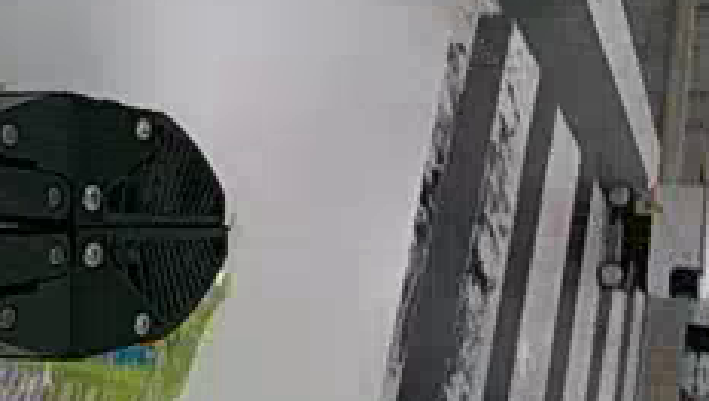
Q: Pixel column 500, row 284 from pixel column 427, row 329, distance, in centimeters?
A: 67.1
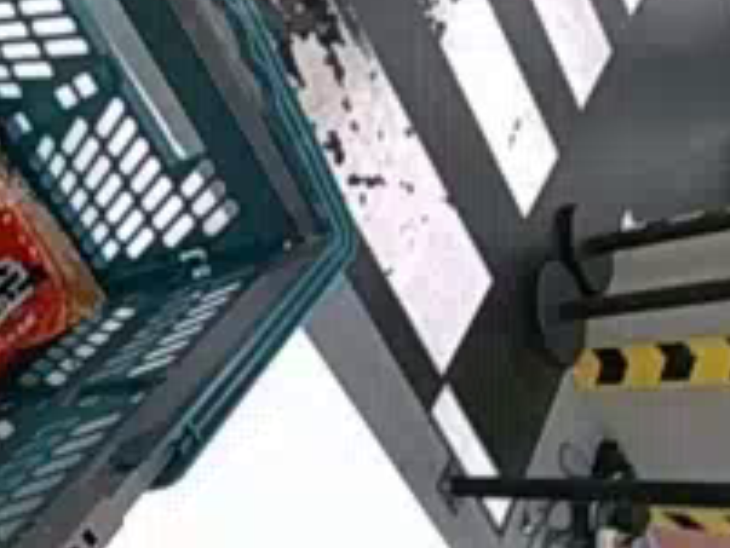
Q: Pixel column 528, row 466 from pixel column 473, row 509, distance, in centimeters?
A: 32.6
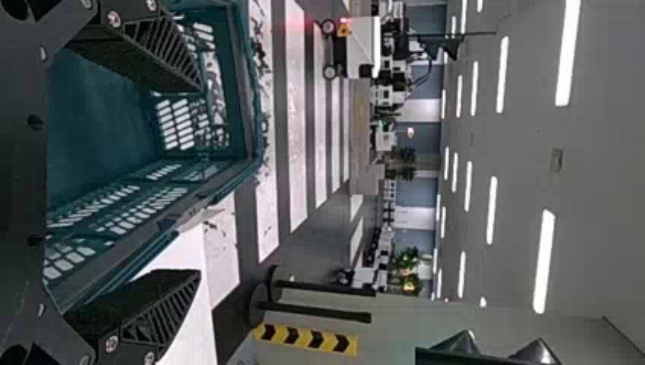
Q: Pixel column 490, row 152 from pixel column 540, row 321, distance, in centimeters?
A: 424.7
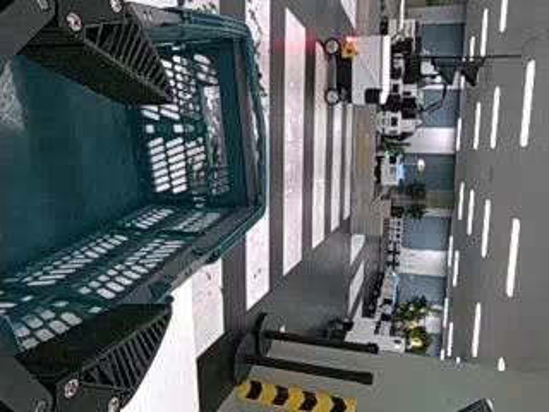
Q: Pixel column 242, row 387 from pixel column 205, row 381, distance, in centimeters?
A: 50.3
